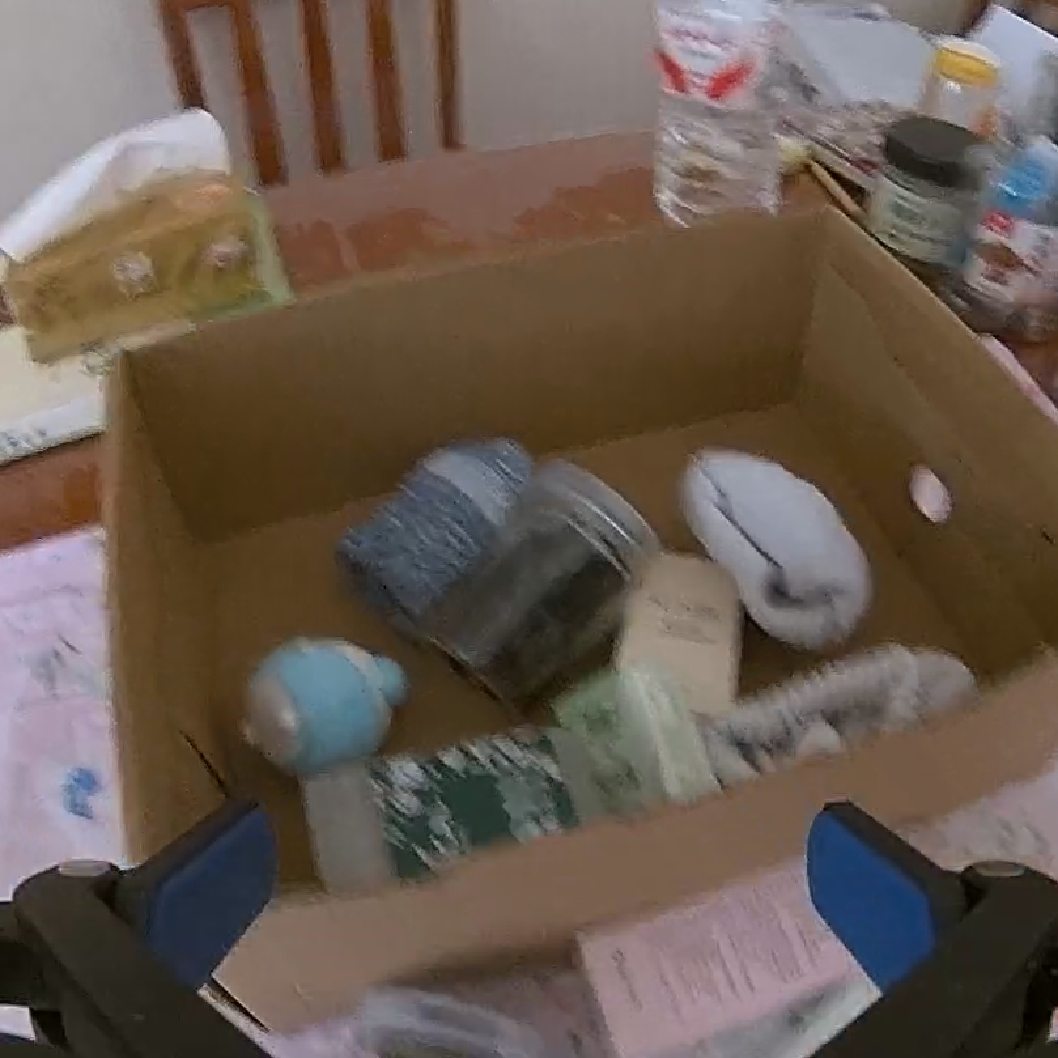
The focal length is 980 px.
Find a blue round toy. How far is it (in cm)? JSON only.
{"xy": [319, 706], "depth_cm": 29.6}
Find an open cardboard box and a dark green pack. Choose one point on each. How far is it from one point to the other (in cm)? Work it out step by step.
Open cardboard box: at (1052, 543), depth ≈ 29.7 cm
Dark green pack: at (476, 804), depth ≈ 27.5 cm
Offset across the image ≈ 20.6 cm
Depth offset = 29.7 - 27.5 = 2.2 cm
Straight-line distance = √(offset across the image² + depth offset²) = √(20.6² + 2.2²) = 20.7 cm
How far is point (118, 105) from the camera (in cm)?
108.7
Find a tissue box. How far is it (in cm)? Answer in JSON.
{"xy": [136, 255], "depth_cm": 43.2}
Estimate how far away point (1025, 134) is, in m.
0.43
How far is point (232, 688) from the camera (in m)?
0.35
